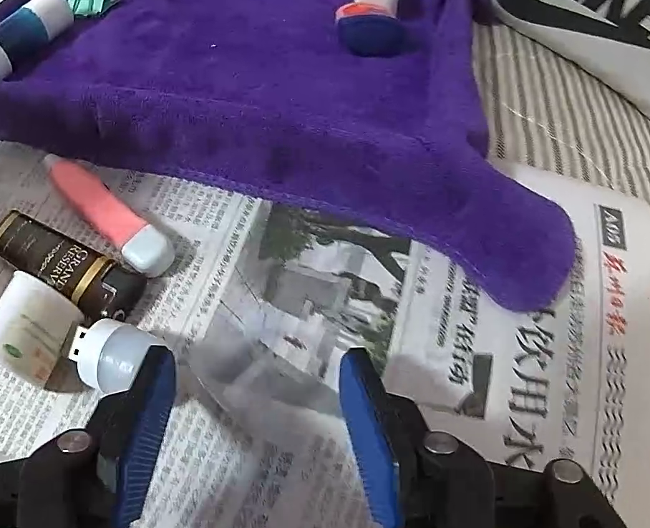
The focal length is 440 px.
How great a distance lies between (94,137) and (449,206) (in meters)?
0.15

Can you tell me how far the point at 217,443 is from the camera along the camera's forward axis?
0.12 metres

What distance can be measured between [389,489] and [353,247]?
0.10 metres

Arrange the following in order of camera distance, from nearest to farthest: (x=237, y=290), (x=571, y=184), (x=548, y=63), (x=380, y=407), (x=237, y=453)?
(x=380, y=407)
(x=237, y=453)
(x=237, y=290)
(x=571, y=184)
(x=548, y=63)

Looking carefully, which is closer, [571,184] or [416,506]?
[416,506]

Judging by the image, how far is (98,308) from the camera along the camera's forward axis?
5.29 inches

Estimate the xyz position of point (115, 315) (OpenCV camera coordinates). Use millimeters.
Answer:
(-70, 18, 136)

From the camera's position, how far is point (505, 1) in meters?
0.23

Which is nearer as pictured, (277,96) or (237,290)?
(237,290)

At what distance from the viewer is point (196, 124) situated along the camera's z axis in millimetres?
149

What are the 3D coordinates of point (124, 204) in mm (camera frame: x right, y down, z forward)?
(-76, -22, 154)

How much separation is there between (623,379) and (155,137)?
202 mm

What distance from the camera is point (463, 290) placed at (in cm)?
15.3

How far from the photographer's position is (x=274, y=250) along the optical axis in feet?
0.52

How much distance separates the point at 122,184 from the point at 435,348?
0.14 metres

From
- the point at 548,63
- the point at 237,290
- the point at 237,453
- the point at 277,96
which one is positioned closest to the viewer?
the point at 237,453

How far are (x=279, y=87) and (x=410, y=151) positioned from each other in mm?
97

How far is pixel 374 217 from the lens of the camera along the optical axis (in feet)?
0.53

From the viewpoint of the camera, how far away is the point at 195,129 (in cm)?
15.1

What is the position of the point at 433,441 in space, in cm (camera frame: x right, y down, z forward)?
(2.2, 3.5, 8.1)

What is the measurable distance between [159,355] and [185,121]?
0.288ft

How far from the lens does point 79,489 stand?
0.06m

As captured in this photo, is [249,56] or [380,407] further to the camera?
[249,56]
